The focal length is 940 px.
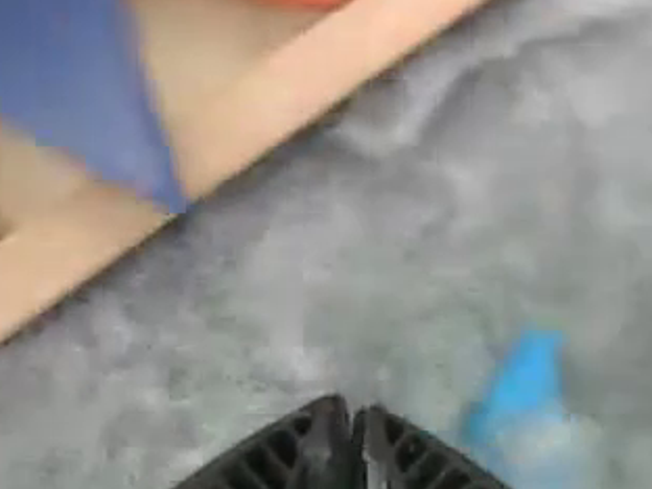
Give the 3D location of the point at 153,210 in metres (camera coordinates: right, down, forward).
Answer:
(-0.022, -0.004, 0.126)

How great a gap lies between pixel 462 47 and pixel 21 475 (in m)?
0.086

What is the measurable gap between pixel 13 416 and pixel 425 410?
57mm

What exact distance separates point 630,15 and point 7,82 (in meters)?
0.091

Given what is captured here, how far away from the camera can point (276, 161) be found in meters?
0.136

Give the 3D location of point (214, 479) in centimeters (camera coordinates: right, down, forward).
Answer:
(-1.2, 2.6, 10.5)

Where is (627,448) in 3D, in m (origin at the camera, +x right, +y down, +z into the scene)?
(0.048, 0.033, 0.146)

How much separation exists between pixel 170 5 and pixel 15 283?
0.042 metres

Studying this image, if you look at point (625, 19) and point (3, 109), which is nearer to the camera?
point (3, 109)

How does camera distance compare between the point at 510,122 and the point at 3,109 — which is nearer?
the point at 3,109

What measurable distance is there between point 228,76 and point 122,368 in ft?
0.140

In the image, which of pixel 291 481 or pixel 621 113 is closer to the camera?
pixel 291 481

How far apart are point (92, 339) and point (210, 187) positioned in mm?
27

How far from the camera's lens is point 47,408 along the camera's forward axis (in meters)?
0.131

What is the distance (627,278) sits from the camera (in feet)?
0.475

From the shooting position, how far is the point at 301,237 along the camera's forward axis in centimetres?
13.6

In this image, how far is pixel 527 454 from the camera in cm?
12.8

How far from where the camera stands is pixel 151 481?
134mm

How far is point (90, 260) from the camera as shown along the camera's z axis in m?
0.125

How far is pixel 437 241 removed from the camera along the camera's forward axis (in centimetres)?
13.9

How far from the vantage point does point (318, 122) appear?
136 mm
